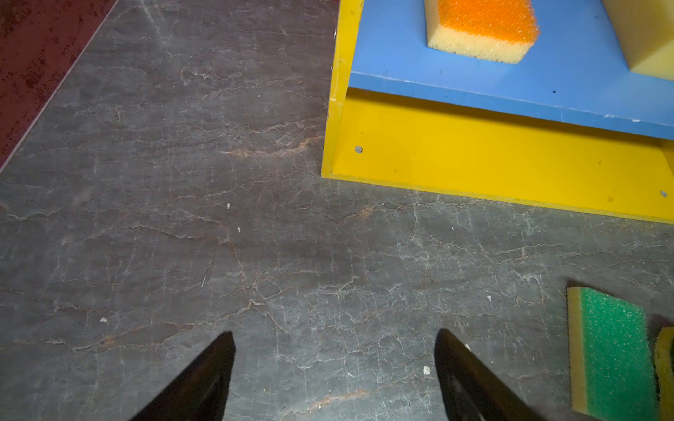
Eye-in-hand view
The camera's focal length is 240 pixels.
Q1. If the gripper slid straight sideways into the orange-topped sponge, which side of the orange-topped sponge, as the camera sees it, would not take the hit, right or left?
A1. right

Q2. Does a leftward nudge carry the orange-topped sponge away from the centre or toward the centre of the image?
A2. toward the centre

